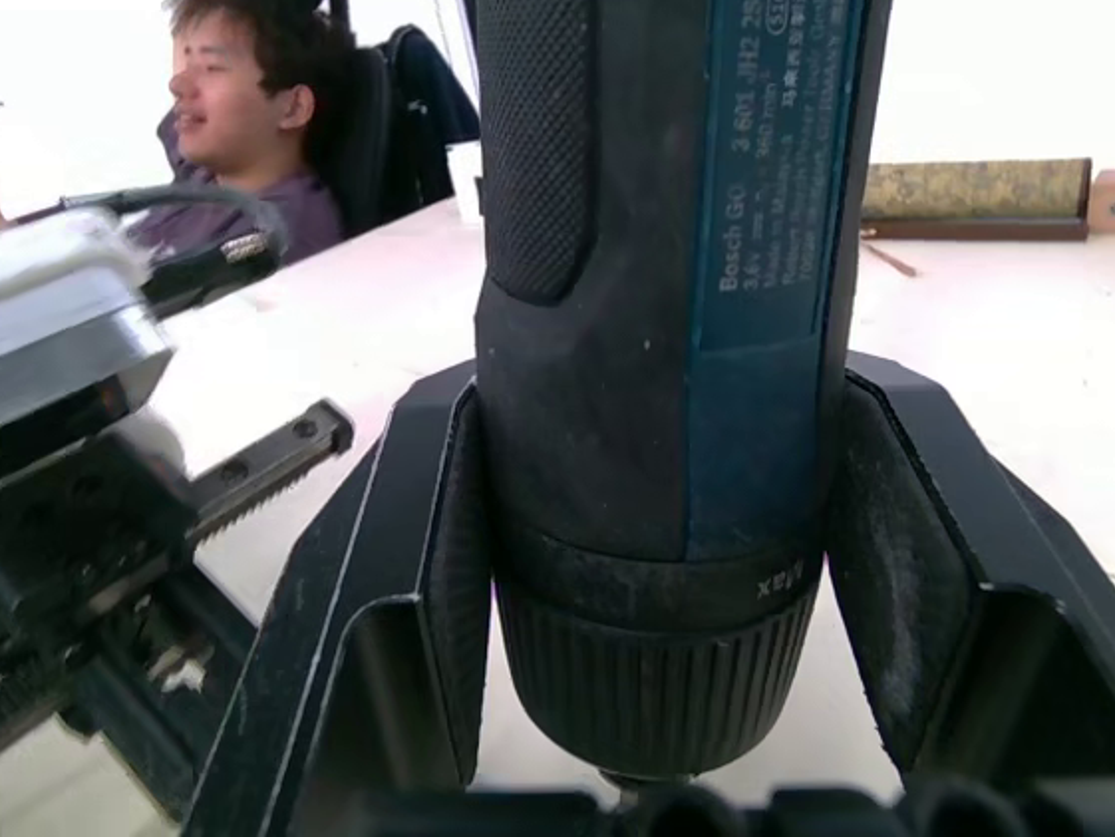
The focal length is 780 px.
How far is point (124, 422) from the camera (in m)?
0.142
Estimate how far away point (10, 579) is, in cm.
12.0
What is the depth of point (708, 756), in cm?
8.5
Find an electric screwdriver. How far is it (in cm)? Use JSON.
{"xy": [682, 36], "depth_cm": 5.7}
